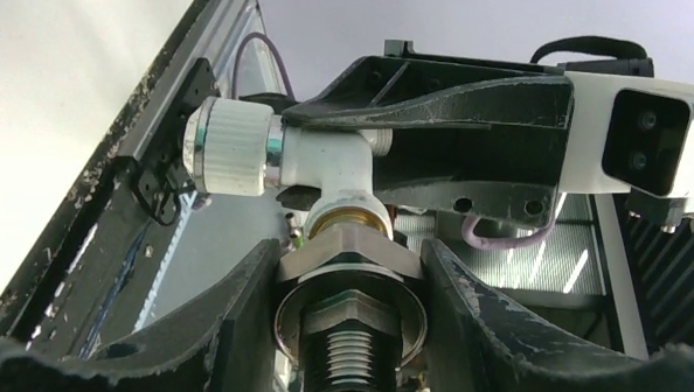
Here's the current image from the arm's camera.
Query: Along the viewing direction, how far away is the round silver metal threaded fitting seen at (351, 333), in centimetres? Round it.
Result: 12 cm.
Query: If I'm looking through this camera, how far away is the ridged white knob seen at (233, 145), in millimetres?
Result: 190 mm.
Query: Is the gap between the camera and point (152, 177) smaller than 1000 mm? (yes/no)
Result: Yes.
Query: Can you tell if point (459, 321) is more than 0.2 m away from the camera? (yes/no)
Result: No.
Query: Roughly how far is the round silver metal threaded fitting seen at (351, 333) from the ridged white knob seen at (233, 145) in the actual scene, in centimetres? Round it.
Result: 10 cm.
